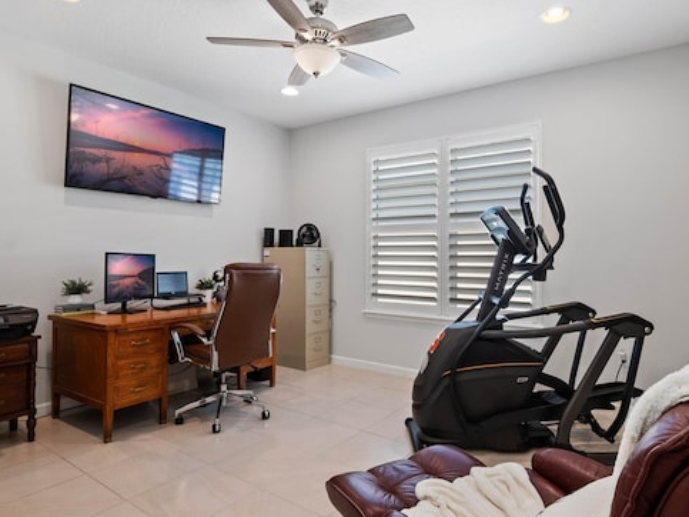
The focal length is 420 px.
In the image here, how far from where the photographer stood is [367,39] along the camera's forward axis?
2.37 metres

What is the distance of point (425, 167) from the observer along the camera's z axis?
4.17m

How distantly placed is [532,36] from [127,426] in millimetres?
4055

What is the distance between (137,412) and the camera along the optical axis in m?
3.47

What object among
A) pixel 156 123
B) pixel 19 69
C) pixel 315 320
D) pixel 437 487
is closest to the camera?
pixel 437 487

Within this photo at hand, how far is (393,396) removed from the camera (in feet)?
12.1

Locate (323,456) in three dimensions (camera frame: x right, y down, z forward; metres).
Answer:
(-0.12, 1.23, 2.63)

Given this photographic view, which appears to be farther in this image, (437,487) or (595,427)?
(595,427)

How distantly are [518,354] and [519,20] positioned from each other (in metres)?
2.21

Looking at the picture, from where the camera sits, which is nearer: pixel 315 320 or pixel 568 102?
pixel 568 102

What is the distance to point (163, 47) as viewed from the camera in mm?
3309

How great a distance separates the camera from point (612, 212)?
3136 millimetres

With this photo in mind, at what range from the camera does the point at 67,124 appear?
3426mm

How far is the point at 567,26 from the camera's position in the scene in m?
2.72

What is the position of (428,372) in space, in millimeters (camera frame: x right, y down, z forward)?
(533, 708, 2562)

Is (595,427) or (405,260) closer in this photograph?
(595,427)

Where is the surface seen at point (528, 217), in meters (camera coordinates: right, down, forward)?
(1.30, -0.29, 2.81)

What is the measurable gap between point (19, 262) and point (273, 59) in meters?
2.42

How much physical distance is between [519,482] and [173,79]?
13.3 feet

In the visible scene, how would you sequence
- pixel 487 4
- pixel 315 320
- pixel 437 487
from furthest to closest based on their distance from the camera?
pixel 315 320 → pixel 487 4 → pixel 437 487

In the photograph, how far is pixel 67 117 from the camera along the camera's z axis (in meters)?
3.44

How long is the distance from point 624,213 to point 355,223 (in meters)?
2.61

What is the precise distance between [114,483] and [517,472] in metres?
2.12
